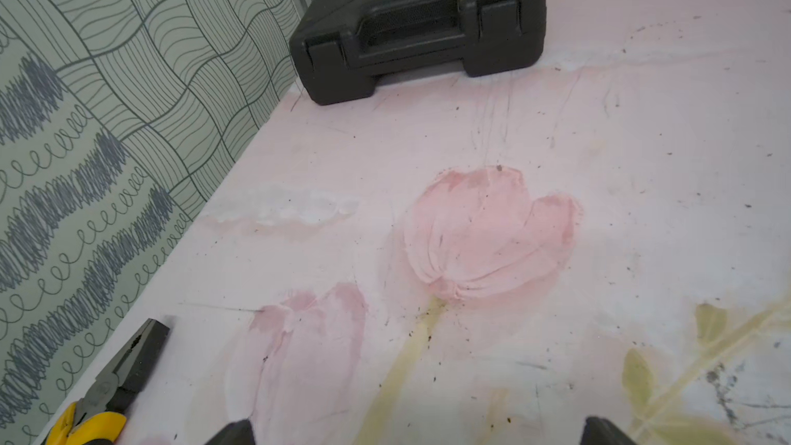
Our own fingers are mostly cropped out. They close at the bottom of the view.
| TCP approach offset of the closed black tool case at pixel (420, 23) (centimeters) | 32 |
